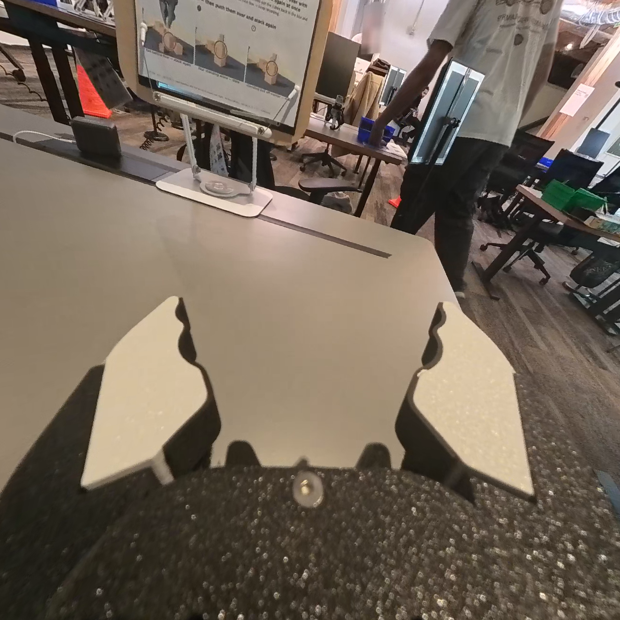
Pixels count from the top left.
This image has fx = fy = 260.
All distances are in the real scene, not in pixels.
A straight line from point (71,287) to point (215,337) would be 18.6 cm long.
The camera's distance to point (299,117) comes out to 47.1 cm.
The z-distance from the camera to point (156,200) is 51.6 cm.
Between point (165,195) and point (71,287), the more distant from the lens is point (165,195).
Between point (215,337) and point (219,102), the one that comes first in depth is point (215,337).
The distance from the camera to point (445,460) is 6.0 cm.
